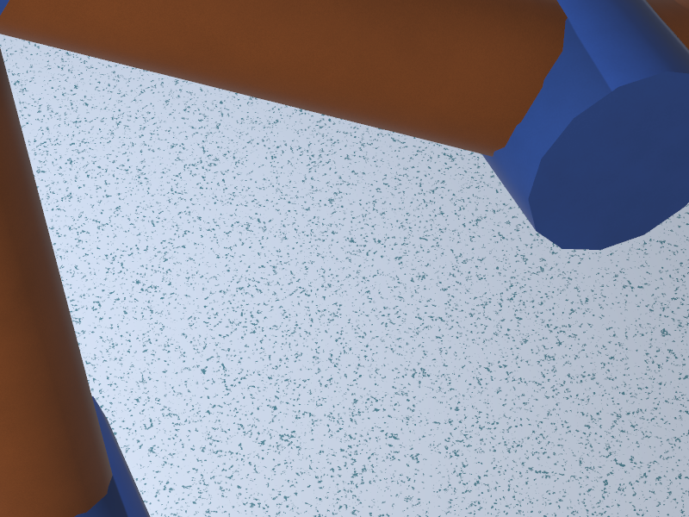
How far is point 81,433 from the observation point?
3.049 ft

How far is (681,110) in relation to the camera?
2.721ft

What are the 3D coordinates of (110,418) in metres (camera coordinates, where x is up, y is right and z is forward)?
(-0.110, -0.162, 1.287)

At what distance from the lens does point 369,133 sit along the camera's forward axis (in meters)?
1.48

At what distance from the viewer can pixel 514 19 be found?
814 mm

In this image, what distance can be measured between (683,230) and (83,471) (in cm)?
61.3

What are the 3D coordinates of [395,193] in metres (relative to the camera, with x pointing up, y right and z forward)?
(0.050, 0.039, 1.433)

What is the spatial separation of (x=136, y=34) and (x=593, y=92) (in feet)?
0.67

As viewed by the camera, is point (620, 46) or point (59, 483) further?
point (59, 483)

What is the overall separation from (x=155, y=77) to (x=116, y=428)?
1.192 ft

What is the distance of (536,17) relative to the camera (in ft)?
2.69

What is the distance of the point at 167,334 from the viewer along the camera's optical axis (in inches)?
52.68

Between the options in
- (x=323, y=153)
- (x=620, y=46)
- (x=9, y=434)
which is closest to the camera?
(x=620, y=46)

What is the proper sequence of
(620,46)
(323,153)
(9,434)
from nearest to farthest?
(620,46) < (9,434) < (323,153)

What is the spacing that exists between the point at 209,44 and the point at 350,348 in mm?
601

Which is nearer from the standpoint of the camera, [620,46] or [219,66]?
[219,66]

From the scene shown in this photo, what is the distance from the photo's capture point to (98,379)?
1.31m

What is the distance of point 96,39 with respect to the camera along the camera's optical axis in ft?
2.41

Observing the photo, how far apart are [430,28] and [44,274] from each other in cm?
21.0

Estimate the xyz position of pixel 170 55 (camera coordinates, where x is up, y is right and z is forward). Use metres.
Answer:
(0.082, -0.070, 0.750)

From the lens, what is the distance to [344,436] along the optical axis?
127.3cm

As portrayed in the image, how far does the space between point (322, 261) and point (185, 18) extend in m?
0.66
